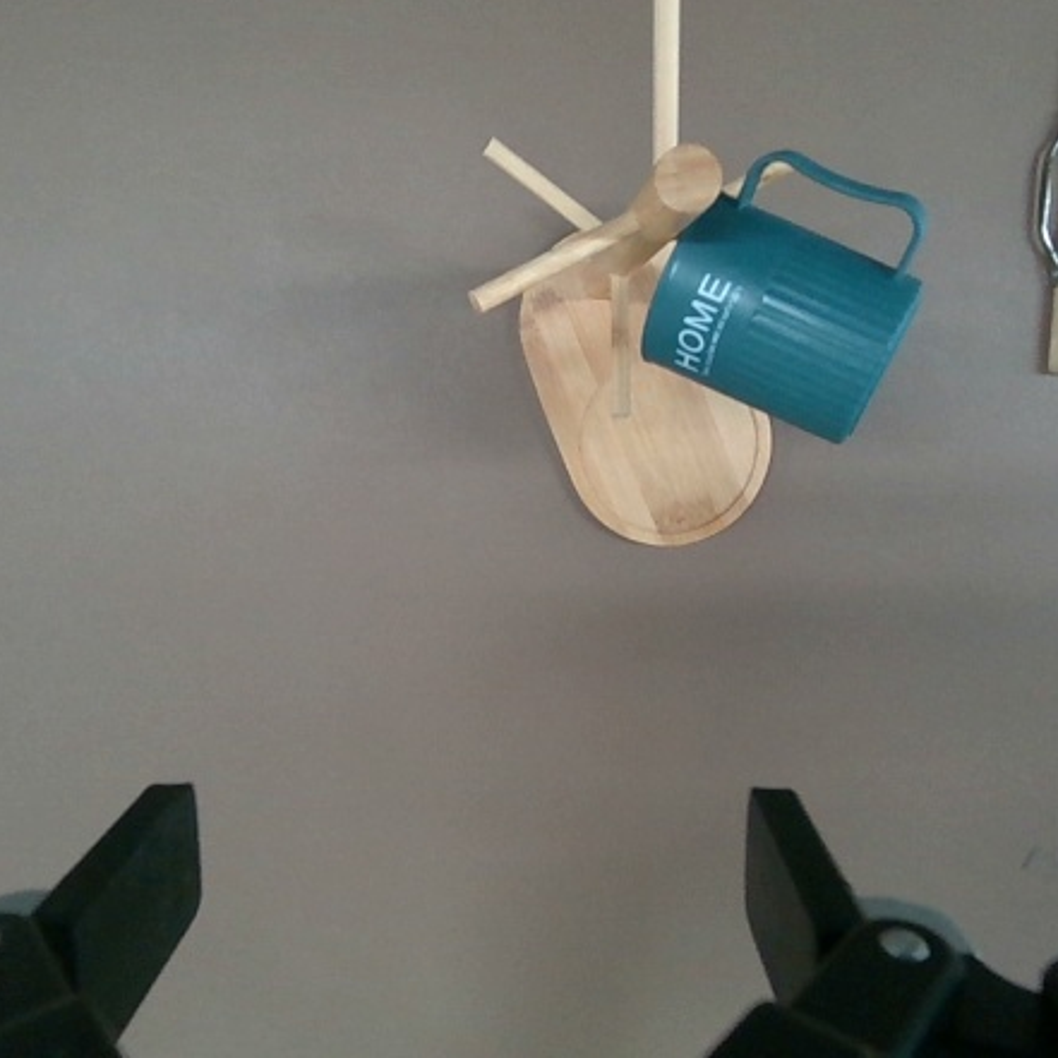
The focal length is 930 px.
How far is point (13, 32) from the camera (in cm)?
58.4
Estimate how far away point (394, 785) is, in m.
0.65
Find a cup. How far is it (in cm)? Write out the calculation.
Location: (776, 315)
Opposite edges: (682, 235), (903, 333)
Span in pixels = √((903 - 682)² + (333 - 235)²) = 242 px
True span ≈ 9.5 cm
Distance = focal length · true span / span in pixels = 930 · 9.5 / 242 = 36.5 cm
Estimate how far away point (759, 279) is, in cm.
36.8
